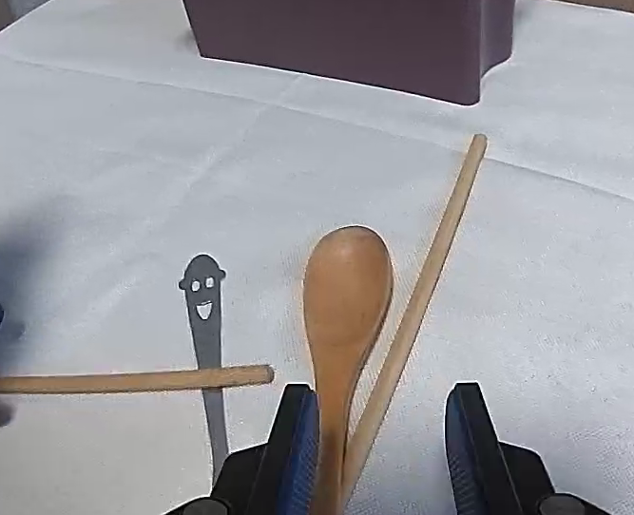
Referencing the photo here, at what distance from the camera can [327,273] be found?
7.53 inches

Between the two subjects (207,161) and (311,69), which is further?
(311,69)

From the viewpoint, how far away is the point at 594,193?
0.690 feet

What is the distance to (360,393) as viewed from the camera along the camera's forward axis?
172mm

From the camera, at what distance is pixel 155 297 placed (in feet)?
0.695

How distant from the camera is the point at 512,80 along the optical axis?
0.886 feet

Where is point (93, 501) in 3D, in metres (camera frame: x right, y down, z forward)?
(-0.070, 0.074, 0.160)

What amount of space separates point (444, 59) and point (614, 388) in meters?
0.162

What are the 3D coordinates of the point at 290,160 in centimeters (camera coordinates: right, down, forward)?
(-1.2, -4.2, 25.3)

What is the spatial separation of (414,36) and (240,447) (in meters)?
0.186

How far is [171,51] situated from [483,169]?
22.4 centimetres

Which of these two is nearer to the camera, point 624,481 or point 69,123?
point 624,481

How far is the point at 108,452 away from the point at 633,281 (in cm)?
18.3

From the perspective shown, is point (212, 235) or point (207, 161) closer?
point (212, 235)

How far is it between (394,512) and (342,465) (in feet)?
0.067

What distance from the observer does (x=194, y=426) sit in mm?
173

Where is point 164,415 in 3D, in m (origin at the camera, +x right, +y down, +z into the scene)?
(-0.049, 0.050, 0.178)

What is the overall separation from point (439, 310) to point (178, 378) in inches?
3.48

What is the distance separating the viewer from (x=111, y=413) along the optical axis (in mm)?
181

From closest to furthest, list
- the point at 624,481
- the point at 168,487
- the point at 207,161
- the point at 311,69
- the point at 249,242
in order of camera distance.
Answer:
the point at 624,481 < the point at 168,487 < the point at 249,242 < the point at 207,161 < the point at 311,69

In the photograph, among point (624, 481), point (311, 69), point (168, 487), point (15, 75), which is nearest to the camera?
point (624, 481)

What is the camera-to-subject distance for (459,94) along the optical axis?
0.258 m

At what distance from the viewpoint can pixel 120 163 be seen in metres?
0.274
